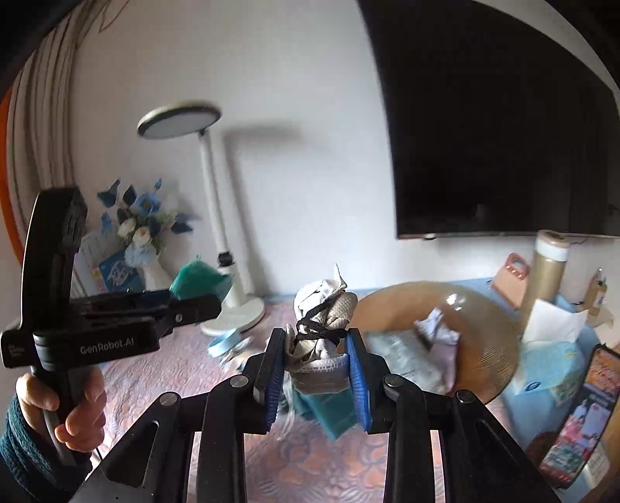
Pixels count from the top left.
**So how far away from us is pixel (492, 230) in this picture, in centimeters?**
35.9

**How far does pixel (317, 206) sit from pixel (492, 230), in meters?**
0.366

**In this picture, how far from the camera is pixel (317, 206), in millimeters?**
491

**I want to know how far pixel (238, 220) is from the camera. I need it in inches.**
20.6

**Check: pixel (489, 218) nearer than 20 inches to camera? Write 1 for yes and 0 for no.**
1

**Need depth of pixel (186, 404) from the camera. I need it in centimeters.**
6.3

